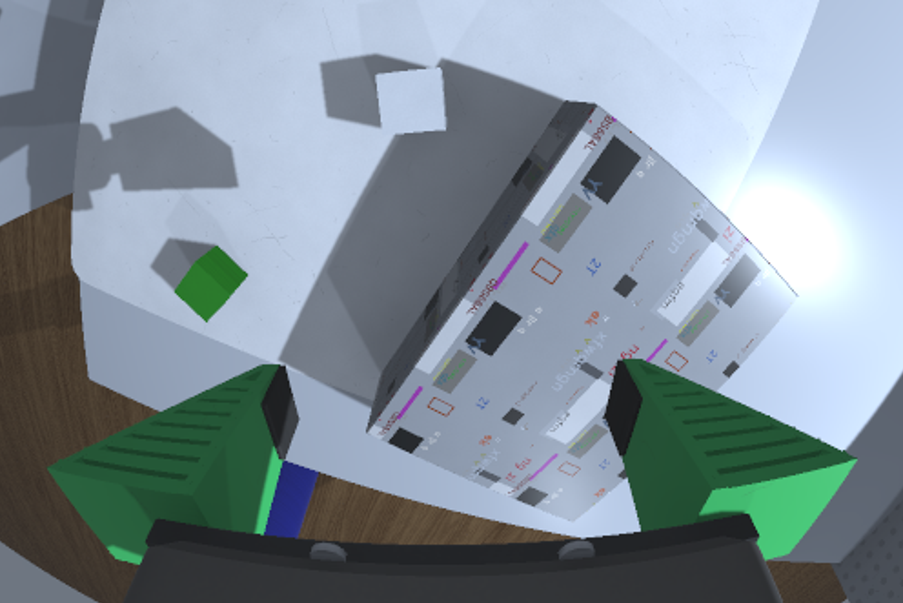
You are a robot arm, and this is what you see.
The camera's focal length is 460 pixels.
- Which is more near to the fingers, the block near x=210, y=283 or the spot at pixel x=346, y=257?
- It would be the spot at pixel x=346, y=257.
- Which is more near to the fingers, the cube near x=412, y=101 or the box near x=568, y=312?
- It would be the box.
- By how much should the gripper move forward to bring its tips level with the spot at pixel x=432, y=35 (centimetres)?
- Around 12.5 cm to go.
- Determine whether the gripper is lined up with the spot at pixel x=432, y=35 to a tolerance of 5 cm.
- no
